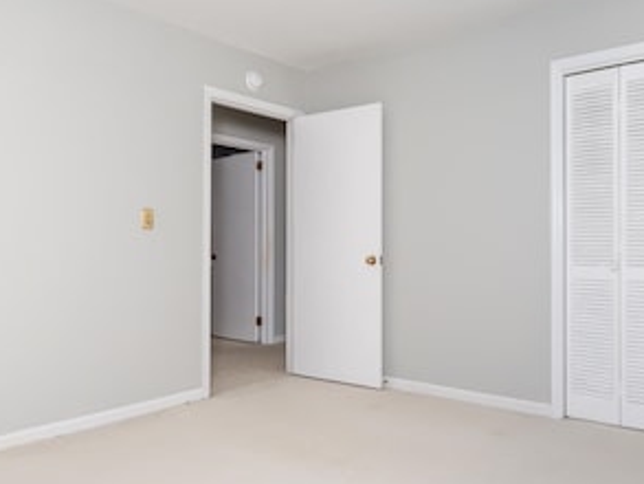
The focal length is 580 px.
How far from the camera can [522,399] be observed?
3487mm

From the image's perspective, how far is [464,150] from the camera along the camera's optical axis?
3.77 m

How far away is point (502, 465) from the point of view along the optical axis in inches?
104

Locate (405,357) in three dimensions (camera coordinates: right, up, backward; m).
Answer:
(0.61, -0.81, -4.09)

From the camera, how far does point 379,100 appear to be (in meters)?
4.28

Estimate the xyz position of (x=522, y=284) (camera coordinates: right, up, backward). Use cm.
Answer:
(126, -26, -350)

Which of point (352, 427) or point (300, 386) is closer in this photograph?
point (352, 427)

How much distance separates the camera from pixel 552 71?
3337 millimetres

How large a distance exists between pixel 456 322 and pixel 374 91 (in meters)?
1.80

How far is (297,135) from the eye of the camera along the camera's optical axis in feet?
15.1

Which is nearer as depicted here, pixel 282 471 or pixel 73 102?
pixel 282 471

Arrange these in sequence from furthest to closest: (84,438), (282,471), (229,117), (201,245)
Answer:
1. (229,117)
2. (201,245)
3. (84,438)
4. (282,471)

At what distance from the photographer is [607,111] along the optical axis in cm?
315

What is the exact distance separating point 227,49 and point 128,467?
9.12ft

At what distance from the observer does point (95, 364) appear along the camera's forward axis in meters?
3.50

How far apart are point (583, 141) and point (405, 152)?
4.14ft

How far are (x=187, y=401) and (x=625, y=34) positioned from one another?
3470mm

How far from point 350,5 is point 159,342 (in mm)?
2388

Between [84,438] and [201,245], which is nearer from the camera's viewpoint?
[84,438]

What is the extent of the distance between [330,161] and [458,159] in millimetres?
1048

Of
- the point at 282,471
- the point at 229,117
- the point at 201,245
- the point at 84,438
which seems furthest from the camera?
the point at 229,117

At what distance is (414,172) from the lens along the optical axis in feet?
13.3

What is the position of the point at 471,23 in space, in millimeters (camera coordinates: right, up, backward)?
(982, 1418, -3652)
